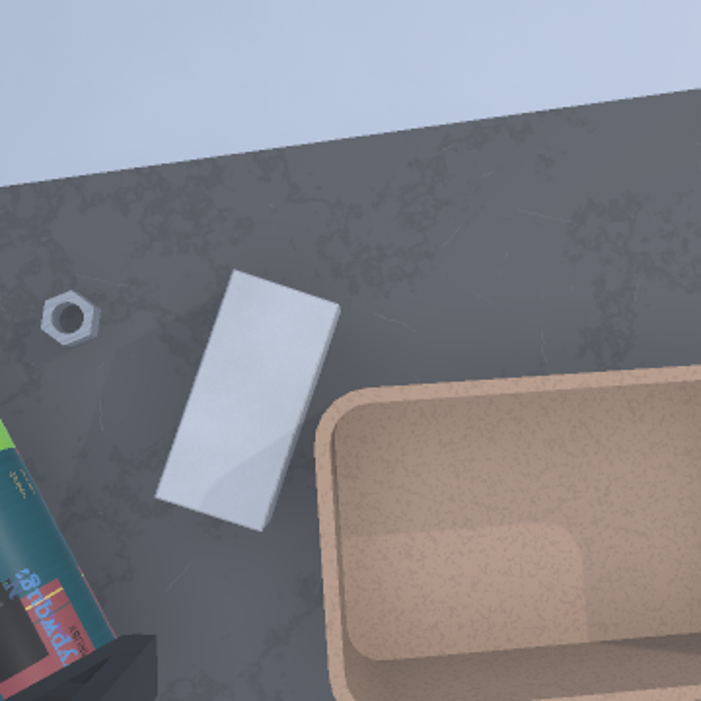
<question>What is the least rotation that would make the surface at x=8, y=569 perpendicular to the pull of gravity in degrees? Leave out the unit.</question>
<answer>39</answer>
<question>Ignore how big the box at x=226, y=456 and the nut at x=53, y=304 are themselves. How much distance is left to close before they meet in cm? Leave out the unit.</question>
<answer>5</answer>
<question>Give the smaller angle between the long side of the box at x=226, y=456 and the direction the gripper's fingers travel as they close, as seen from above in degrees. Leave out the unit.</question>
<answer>72</answer>
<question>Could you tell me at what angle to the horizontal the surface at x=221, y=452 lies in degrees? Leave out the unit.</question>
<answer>0</answer>
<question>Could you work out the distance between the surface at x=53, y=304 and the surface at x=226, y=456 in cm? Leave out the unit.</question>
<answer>10</answer>
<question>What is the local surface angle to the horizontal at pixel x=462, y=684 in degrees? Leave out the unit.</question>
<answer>90</answer>
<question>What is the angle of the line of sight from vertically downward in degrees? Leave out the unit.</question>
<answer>2</answer>
